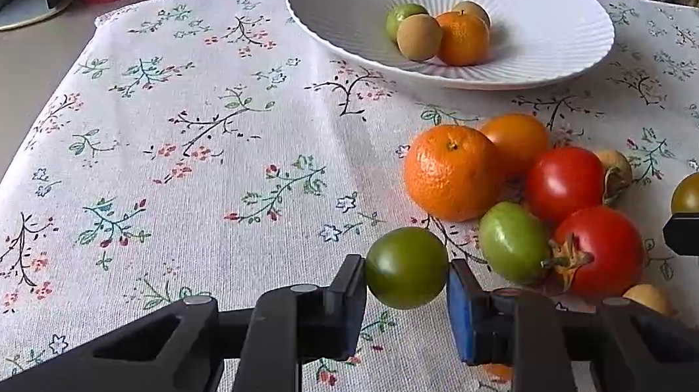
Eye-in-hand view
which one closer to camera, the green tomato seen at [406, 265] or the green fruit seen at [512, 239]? the green tomato
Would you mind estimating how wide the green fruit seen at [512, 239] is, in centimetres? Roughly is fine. 3 centimetres
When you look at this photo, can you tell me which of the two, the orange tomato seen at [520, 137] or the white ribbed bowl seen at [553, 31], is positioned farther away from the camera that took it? the white ribbed bowl
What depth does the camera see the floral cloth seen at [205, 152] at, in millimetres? 232 millimetres
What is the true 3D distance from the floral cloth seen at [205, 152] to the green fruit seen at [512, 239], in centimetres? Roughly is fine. 15 centimetres
